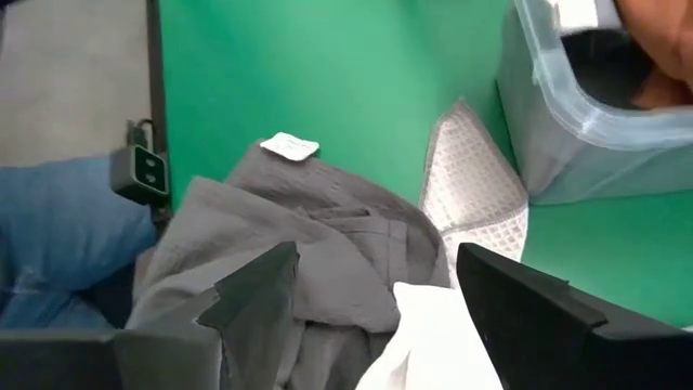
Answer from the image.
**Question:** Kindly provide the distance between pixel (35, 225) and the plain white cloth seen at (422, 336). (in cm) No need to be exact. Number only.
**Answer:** 80

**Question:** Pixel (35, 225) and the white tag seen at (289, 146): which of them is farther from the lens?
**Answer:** pixel (35, 225)

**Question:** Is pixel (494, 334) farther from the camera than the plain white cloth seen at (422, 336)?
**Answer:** nope

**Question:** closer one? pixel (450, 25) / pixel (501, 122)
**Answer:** pixel (501, 122)

